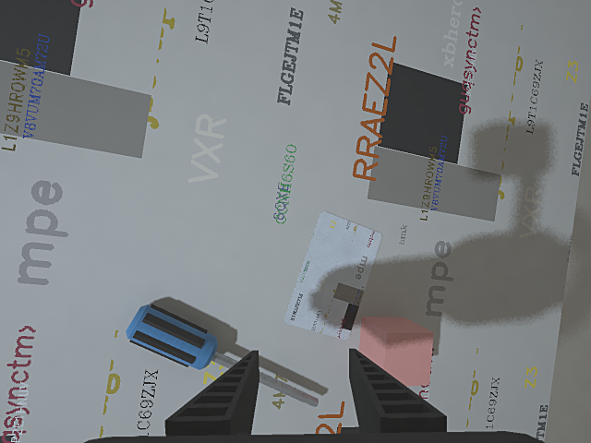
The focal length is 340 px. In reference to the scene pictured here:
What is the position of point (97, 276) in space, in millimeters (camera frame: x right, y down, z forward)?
(-124, 34, 213)

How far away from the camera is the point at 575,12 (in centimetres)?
31.5

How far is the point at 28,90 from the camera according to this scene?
20.0 cm

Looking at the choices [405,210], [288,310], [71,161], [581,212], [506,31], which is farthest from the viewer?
[581,212]

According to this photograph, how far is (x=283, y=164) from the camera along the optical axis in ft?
0.799

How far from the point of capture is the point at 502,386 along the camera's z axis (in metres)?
0.303

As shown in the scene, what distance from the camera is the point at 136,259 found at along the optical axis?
219 millimetres

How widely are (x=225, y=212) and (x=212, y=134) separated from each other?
53mm

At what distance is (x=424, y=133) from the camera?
27.4cm

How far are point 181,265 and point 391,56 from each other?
221 millimetres

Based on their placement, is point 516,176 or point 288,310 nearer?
point 288,310

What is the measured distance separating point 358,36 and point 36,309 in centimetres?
28.4

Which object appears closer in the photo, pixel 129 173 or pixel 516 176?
pixel 129 173

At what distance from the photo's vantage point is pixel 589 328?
3.843 feet

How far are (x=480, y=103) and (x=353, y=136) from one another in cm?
12.2

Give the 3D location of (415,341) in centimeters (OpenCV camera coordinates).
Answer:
(8.2, 8.2, 23.4)

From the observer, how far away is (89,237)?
211 mm
